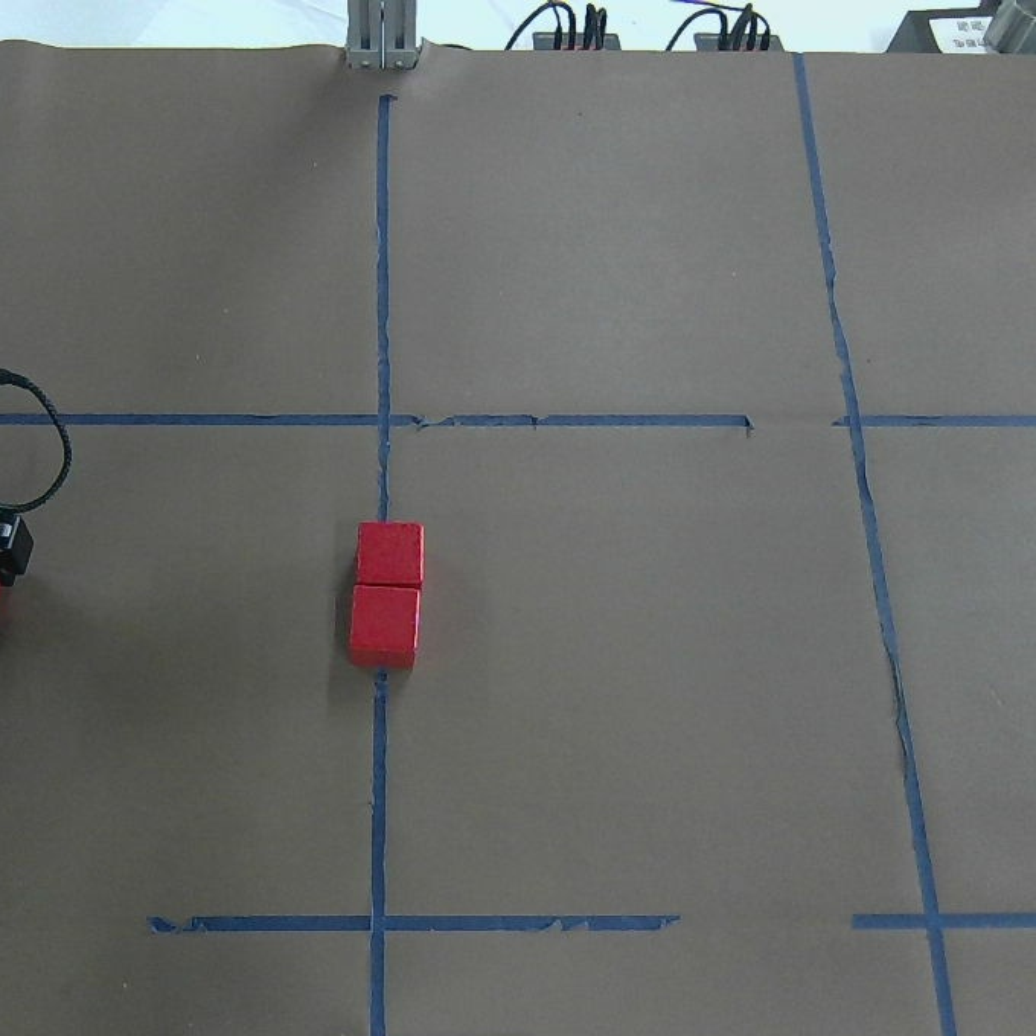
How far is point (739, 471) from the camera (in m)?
0.887
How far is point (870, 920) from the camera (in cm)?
76.2
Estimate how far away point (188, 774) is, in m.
0.793
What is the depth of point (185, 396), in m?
0.900
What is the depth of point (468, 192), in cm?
98.1
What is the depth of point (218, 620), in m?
0.836
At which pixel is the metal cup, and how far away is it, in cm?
(1018, 26), 107.6 cm
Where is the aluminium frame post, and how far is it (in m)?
(380, 34), 0.992 m
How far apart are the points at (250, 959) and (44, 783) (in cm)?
20.0
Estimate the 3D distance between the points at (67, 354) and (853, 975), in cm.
78.3
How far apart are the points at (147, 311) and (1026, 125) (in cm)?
84.8
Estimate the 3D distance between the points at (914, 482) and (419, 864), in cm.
51.3
